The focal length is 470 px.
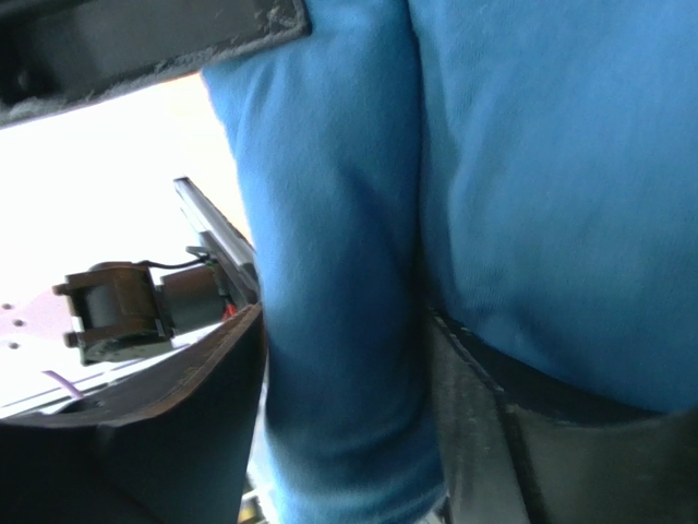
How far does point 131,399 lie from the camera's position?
2.98 inches

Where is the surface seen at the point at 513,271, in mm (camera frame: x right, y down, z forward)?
(38, 2, 107)

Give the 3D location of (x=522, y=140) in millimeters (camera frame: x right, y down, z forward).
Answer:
(36, -25, 96)

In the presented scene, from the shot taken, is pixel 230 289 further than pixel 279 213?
Yes

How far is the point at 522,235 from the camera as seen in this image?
10.2 centimetres

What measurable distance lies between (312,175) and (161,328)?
14.54 inches

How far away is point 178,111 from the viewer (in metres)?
0.529

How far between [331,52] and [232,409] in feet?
0.287

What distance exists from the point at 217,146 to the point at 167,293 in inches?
5.89

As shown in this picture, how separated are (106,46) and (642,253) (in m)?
0.128

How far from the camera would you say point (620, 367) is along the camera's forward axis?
3.58 inches

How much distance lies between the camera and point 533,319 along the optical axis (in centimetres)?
10.6

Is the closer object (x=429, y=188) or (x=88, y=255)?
(x=429, y=188)

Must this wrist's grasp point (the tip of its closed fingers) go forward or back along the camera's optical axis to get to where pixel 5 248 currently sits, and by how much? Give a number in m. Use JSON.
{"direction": "forward", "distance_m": 0.593}

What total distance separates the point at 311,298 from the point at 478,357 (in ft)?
0.145

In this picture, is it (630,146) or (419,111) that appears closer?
(630,146)

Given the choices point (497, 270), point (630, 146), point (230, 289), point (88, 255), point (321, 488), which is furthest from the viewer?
point (88, 255)

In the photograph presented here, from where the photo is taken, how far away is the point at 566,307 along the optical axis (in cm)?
9.8

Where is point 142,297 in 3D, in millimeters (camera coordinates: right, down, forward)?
(-189, 32, 429)

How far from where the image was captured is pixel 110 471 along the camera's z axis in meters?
0.055

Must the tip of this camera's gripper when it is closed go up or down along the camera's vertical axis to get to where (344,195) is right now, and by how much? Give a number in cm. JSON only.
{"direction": "up", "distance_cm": 3.3}

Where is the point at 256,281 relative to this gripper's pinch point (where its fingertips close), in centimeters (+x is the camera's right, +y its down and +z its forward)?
(-8.0, 0.0, 26.5)

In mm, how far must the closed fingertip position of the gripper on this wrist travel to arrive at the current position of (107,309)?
330

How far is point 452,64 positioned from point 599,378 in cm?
7.4

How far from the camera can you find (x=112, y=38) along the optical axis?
11.5cm

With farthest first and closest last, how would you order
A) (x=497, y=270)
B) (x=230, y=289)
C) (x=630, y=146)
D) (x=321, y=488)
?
(x=230, y=289)
(x=321, y=488)
(x=497, y=270)
(x=630, y=146)

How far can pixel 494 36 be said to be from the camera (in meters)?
0.095
